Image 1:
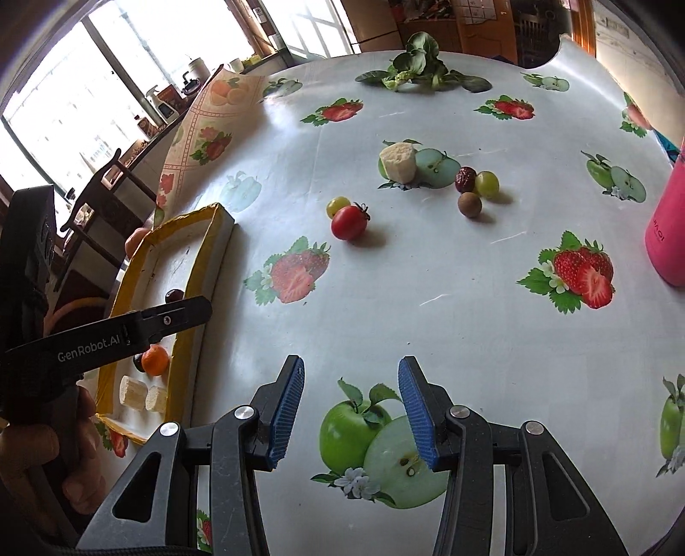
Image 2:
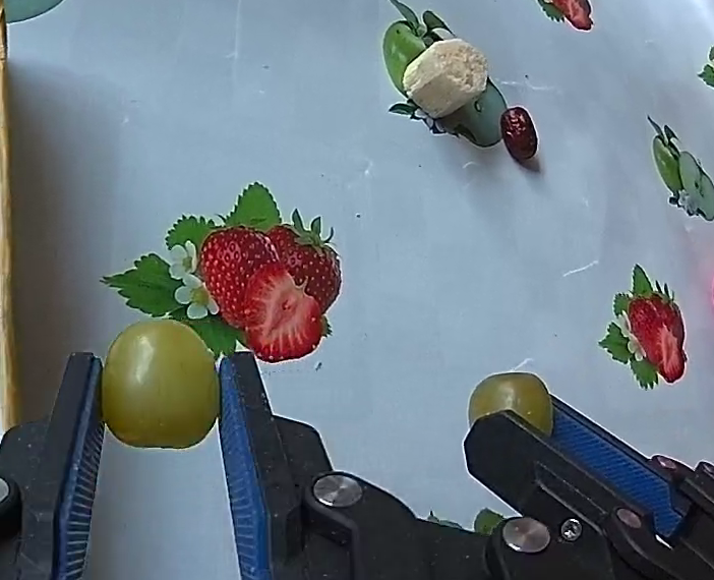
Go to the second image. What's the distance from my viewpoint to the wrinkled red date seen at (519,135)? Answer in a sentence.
The range from the camera to the wrinkled red date seen at (519,135) is 342mm.
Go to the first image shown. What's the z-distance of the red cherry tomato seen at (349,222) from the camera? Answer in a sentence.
The red cherry tomato seen at (349,222) has a depth from the camera of 222mm.
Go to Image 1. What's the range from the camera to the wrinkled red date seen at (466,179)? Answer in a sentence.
The camera sees the wrinkled red date seen at (466,179) at a depth of 212mm.
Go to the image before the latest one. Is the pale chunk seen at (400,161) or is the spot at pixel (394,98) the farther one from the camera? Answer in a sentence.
Between the pale chunk seen at (400,161) and the spot at pixel (394,98), the one lying at greater depth is the spot at pixel (394,98).
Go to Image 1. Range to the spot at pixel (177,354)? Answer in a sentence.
The camera depth at the spot at pixel (177,354) is 200mm.
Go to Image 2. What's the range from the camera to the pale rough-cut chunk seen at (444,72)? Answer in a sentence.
The distance from the camera to the pale rough-cut chunk seen at (444,72) is 295mm.
